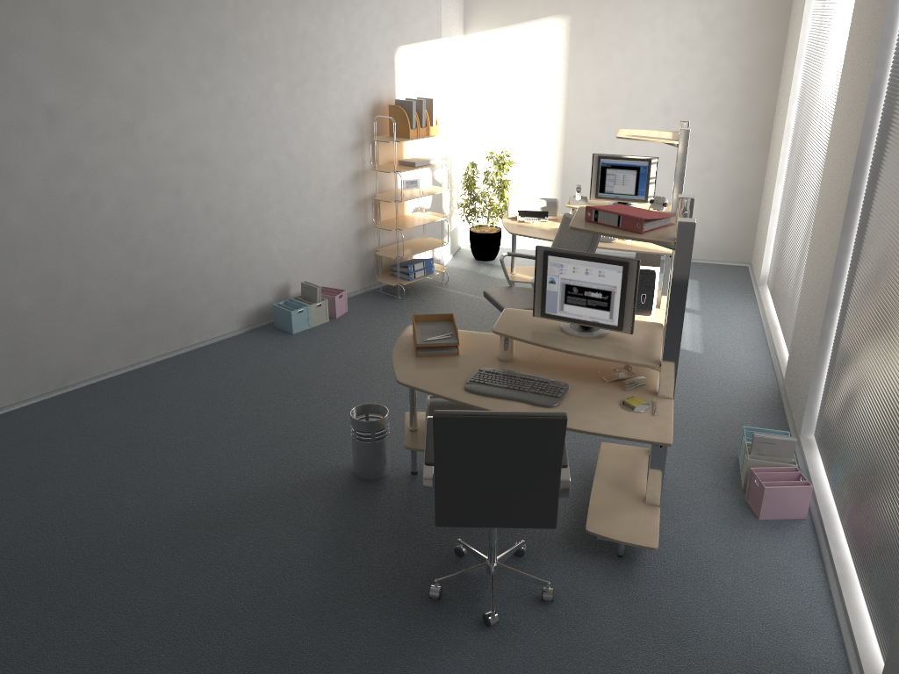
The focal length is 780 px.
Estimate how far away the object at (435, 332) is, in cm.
414.1
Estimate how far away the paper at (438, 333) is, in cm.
414.7
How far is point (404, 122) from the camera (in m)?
6.550
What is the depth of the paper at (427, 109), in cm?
677.8
